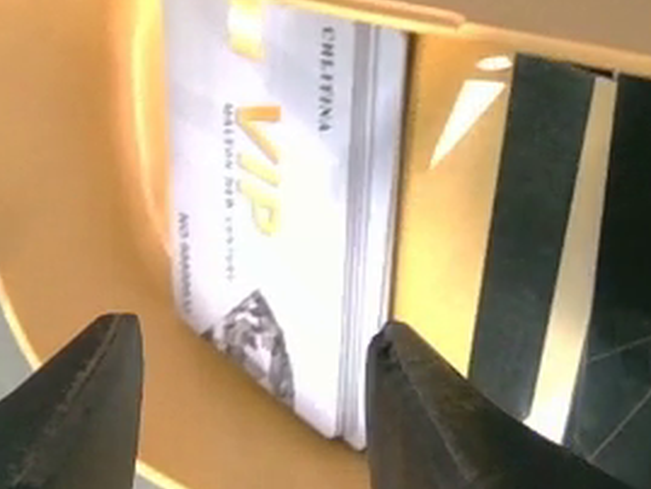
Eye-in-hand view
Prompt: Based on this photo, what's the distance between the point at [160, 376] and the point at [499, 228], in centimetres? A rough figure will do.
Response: Roughly 9 cm.

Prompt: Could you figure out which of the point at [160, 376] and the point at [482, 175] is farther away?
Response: I think the point at [160, 376].

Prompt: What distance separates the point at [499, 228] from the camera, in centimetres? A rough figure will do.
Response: It's 16 cm away.

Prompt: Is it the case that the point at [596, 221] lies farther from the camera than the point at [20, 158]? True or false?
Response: false

